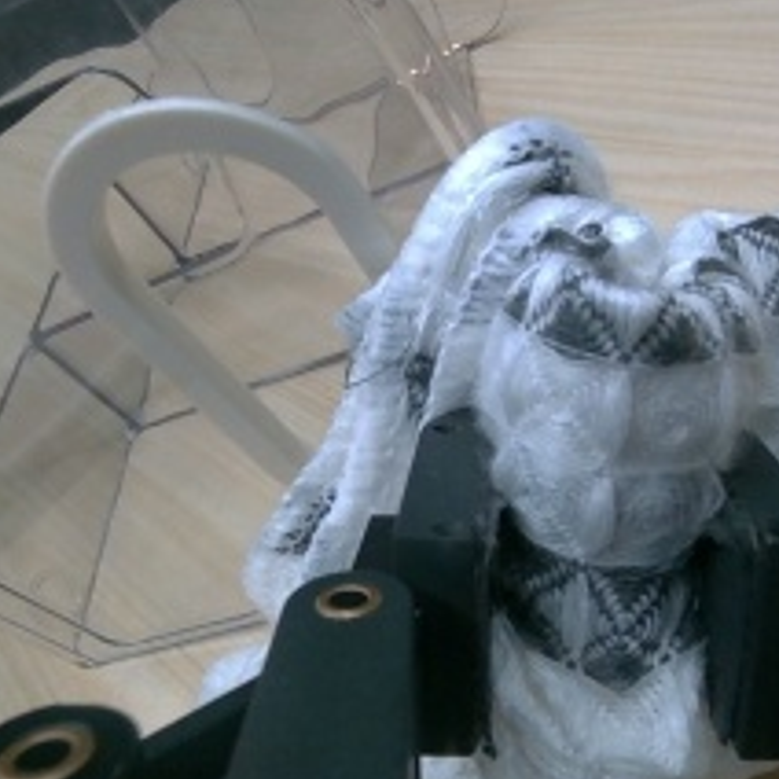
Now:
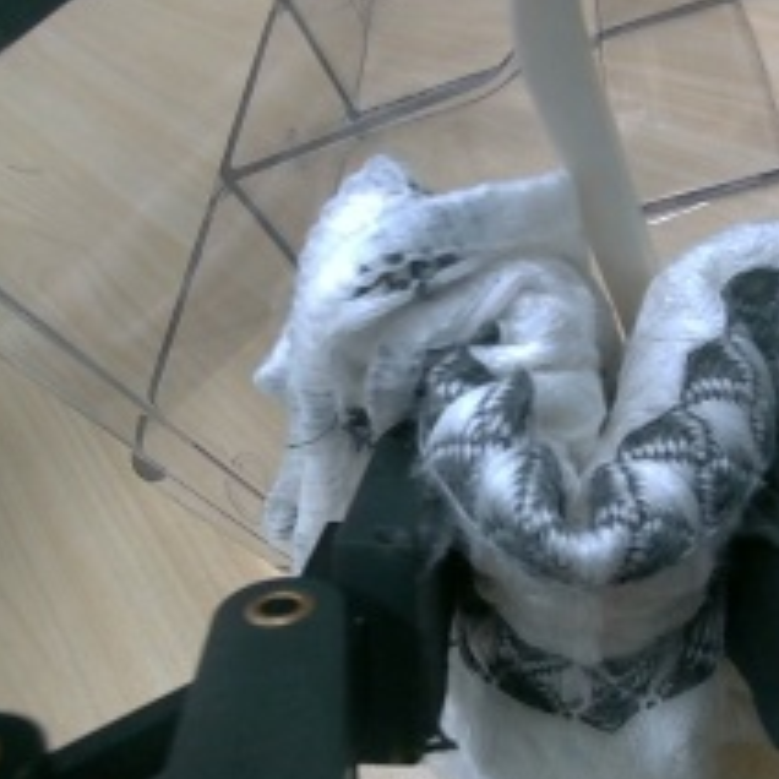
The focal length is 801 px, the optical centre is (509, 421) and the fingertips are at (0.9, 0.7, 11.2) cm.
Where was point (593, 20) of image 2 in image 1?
[366, 180]
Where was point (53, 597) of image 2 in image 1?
out of view
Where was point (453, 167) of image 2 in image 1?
[256, 302]
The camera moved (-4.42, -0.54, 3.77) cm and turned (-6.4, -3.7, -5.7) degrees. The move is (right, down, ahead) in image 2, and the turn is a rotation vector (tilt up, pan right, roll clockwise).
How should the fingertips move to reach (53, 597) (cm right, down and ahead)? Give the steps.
Same point in image 1: out of view, so can't triangulate
Depth: about 18.3 cm
Right of the camera = (x - centre x) * depth / focal length = (53 - 509) * 18.3 / 801 = -10.4 cm
Down from the camera = (y - centre y) * depth / focal length = (597 - 421) * 18.3 / 801 = 4.0 cm
From the fingertips = (right, down, depth) - fingertips = (-10.4, 4.0, 18.3) - (0.9, 0.7, 11.2) = (-11.3, 3.3, 7.1) cm
If I closed now, would that point be between the fingertips? no
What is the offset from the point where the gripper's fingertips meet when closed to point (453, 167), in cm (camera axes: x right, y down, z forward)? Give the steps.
Same point in image 1: (256, 302)
Lens distortion: small
With the camera's turn undone = (256, 302) rotated by (6.4, 3.7, 5.7) degrees = (324, 189)
Disparity in x = 324 - 453 = -129 px
Pixels from centre = 324 - 509 = -185 px
Depth = (focal length * move right - pixels from centre * move ahead) / disparity = (801 * (-4.42) - (-185) * 3.77) / (-129) = (-3540.42 - (-697.45)) / (-129) = -2842.97 / (-129) = 22.0 cm
Right of the camera = (x - centre x) * depth / focal length = (453 - 509) * 22.0 / 801 = -1.5 cm
Down from the camera = (y - centre y) * depth / focal length = (167 - 421) * 22.0 / 801 = -7.0 cm
From the fingertips = (right, down, depth) - fingertips = (-1.5, -7.0, 22.0) - (0.9, 0.7, 11.2) = (-2.4, -7.7, 10.8) cm
If I closed now, would that point be between the fingertips? no
